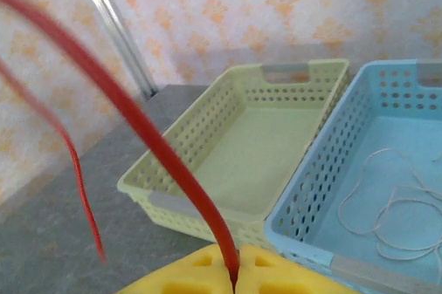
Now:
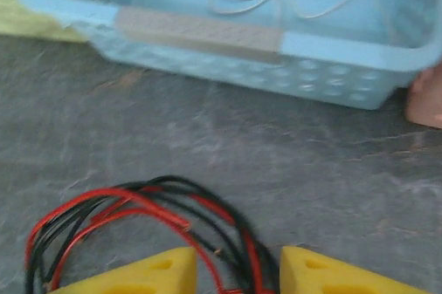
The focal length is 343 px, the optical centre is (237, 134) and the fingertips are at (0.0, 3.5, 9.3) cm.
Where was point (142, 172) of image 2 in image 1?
out of view
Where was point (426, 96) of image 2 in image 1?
out of view
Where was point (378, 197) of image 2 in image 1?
out of view
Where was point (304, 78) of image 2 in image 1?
out of view
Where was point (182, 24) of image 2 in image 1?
[381, 275]
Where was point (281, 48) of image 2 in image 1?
out of view
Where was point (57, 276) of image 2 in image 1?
out of view
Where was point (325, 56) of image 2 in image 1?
out of view
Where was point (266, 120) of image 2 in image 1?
out of view
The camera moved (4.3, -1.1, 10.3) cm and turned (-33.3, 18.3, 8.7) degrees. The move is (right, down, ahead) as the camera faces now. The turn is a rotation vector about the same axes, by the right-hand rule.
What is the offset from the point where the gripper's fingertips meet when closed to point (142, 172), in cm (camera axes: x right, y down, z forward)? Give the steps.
In image 1: out of view, so can't triangulate
Estimated depth: about 22.4 cm
Right of the camera = (x - centre x) * depth / focal length = (142 - 237) * 22.4 / 343 = -6.2 cm
Down from the camera = (y - centre y) * depth / focal length = (172 - 134) * 22.4 / 343 = 2.5 cm
From the fingertips = (right, down, depth) - fingertips = (-6.2, 2.5, 22.4) - (0.0, 3.5, 9.3) = (-6.2, -1.0, 13.1) cm
If I closed now, would that point be between the fingertips? no
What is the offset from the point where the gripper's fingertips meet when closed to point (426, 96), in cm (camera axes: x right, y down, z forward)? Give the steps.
In image 1: out of view, so can't triangulate
Estimated depth: about 16.7 cm
Right of the camera = (x - centre x) * depth / focal length = (426 - 237) * 16.7 / 343 = 9.2 cm
Down from the camera = (y - centre y) * depth / focal length = (96 - 134) * 16.7 / 343 = -1.9 cm
From the fingertips = (right, down, depth) - fingertips = (9.2, -1.9, 16.7) - (0.0, 3.5, 9.3) = (9.2, -5.4, 7.4) cm
If I closed now, would that point be between the fingertips? no
